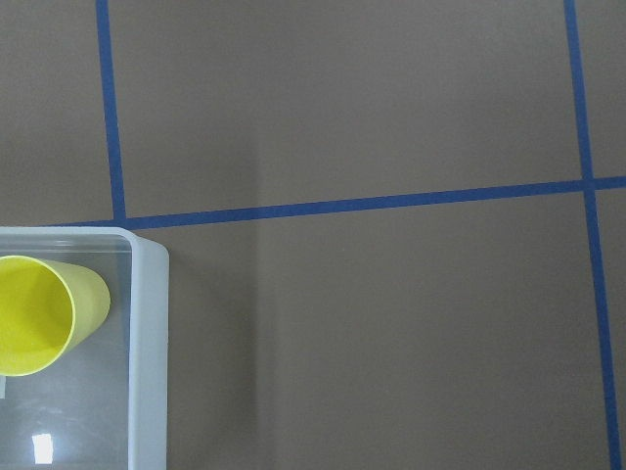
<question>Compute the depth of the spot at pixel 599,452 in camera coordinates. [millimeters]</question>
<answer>~380 mm</answer>
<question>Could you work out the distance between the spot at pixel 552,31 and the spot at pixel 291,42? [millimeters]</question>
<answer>~218 mm</answer>
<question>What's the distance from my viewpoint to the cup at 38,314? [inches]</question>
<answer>~14 in</answer>
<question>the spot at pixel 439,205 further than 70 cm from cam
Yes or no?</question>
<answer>No</answer>
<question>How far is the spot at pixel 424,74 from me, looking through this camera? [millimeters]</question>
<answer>~376 mm</answer>
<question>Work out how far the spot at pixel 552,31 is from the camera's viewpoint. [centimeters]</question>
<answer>~38 cm</answer>
